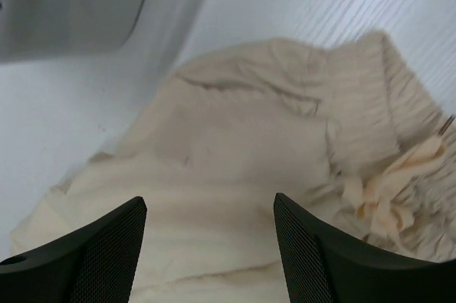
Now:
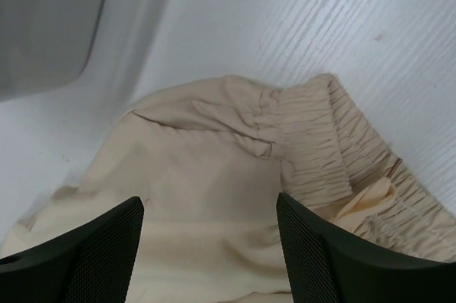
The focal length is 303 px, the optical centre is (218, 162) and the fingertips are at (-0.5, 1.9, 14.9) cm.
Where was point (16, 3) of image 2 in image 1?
out of view
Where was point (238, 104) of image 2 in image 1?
[285, 65]
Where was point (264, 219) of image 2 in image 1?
[306, 182]
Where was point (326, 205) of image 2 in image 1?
[372, 164]
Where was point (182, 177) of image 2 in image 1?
[224, 138]
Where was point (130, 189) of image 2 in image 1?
[169, 151]
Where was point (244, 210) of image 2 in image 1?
[285, 171]
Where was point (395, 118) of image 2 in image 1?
[448, 76]
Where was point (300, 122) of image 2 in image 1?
[349, 81]
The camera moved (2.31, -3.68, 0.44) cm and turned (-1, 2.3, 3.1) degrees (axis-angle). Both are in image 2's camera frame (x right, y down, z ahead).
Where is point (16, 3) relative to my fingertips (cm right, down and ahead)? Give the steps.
In image 1: out of view, so can't triangulate
Estimated depth ~ 18.1 cm
Right of the camera ~ -12.3 cm
Down from the camera ~ -9.7 cm
Offset = (right, down, depth) - fingertips = (-12.3, -9.7, 18.1) - (-0.5, 1.9, 14.9) = (-11.8, -11.6, 3.2) cm
Between the fingers? no
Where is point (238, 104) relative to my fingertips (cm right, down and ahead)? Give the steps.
In image 1: (285, 65)
Lens distortion: small
Without the rotation = (285, 65) rotated by (1, -2.3, -3.1) degrees = (267, 57)
Parallax in y = 57 - 104 = -47 px
Pixels from centre = 57 - 162 = -105 px
Depth = (focal length * move down - pixels from centre * move ahead) / parallax = (303 * (-3.68) - (-105) * 0.44) / (-47) = (-1115.04 - (-46.2)) / (-47) = -1068.84 / (-47) = 22.7 cm
Right of the camera = (x - centre x) * depth / focal length = (238 - 218) * 22.7 / 303 = 1.5 cm
Down from the camera = (y - centre y) * depth / focal length = (104 - 162) * 22.7 / 303 = -4.3 cm
Offset = (right, down, depth) - fingertips = (1.5, -4.3, 22.7) - (-0.5, 1.9, 14.9) = (2.0, -6.2, 7.8) cm
Between the fingers? no
